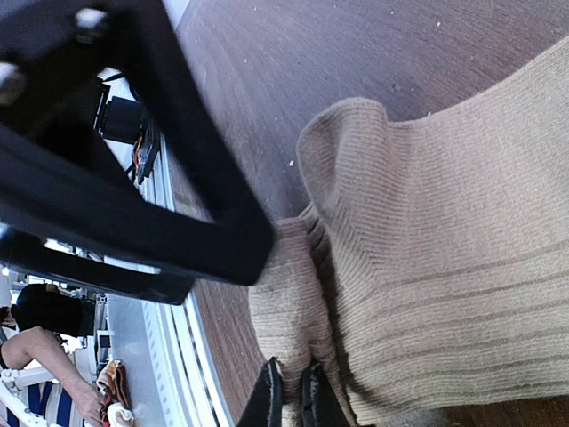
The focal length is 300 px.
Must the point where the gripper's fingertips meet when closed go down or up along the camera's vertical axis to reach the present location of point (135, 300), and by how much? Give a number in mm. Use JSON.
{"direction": "down", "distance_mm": 52}

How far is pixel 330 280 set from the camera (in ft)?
0.28

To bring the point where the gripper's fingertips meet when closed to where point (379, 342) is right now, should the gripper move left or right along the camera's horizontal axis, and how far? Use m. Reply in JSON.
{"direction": "right", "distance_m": 0.022}

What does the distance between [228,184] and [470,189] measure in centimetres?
5.5

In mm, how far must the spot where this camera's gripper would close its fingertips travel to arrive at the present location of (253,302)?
29

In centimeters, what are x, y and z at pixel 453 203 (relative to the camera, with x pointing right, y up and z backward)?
(3.9, 0.2, -6.4)

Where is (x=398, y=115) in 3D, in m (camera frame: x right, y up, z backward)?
(0.033, 0.029, -0.083)

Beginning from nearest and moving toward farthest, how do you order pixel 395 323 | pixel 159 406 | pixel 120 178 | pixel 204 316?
1. pixel 395 323
2. pixel 120 178
3. pixel 204 316
4. pixel 159 406

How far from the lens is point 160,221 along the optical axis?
5.2cm

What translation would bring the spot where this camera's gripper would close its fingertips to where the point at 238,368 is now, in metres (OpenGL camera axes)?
(-0.027, -0.023, -0.043)

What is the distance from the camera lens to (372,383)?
7.0 cm

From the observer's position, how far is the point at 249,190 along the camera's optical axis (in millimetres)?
67

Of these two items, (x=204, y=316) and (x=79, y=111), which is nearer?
(x=79, y=111)

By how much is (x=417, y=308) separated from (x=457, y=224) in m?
0.02

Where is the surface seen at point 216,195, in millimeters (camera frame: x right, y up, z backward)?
(-15, 3, -62)

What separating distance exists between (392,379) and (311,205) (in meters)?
0.06

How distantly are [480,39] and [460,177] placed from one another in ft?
0.13

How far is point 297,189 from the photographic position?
115mm

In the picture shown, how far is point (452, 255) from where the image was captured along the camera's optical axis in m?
0.06

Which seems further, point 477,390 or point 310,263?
point 310,263

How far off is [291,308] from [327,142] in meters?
0.05

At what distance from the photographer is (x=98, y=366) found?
569 millimetres

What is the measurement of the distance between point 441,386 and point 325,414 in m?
0.03

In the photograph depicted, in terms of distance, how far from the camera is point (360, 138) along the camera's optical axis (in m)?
0.08

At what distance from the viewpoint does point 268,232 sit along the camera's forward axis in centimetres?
7.0

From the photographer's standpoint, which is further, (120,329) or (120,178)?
(120,329)

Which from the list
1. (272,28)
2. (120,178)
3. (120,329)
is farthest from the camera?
(120,329)
